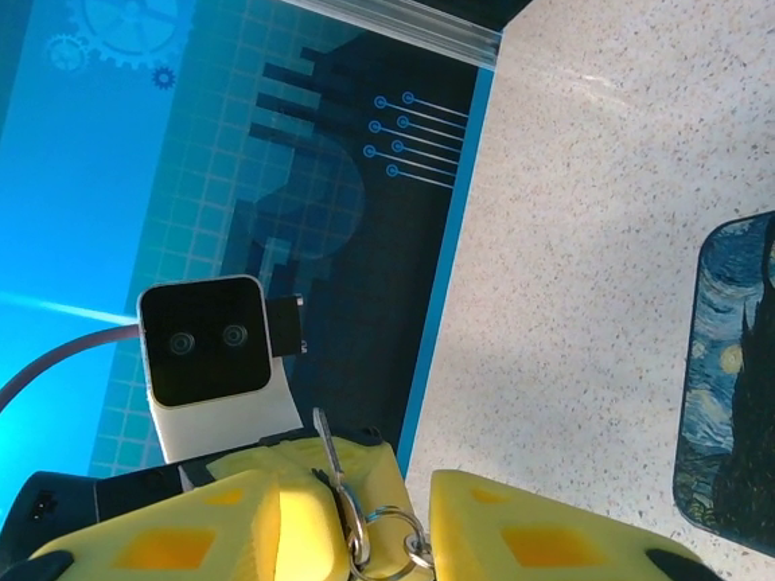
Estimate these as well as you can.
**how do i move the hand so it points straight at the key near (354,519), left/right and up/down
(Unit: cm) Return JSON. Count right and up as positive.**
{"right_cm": 0.0, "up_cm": -1.0}

